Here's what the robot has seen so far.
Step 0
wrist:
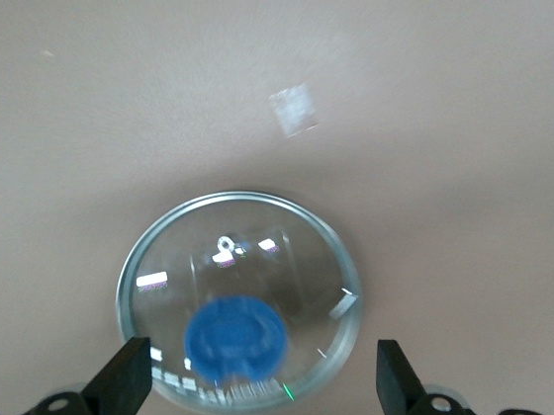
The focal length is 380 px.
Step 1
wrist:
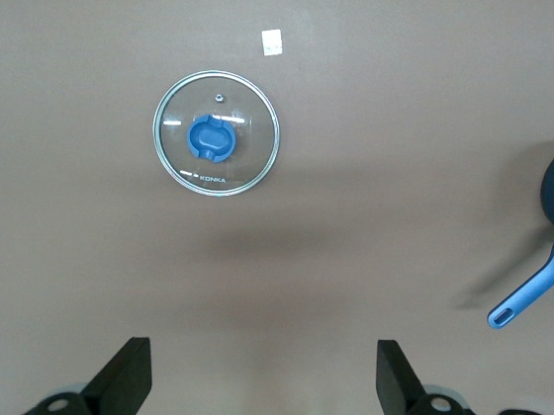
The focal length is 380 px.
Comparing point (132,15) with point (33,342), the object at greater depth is point (33,342).
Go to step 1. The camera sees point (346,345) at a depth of 63.7 cm.
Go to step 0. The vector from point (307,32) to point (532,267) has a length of 24.3 cm.
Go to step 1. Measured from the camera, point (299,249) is 58.4 cm away.
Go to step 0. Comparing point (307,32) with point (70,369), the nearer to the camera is point (307,32).
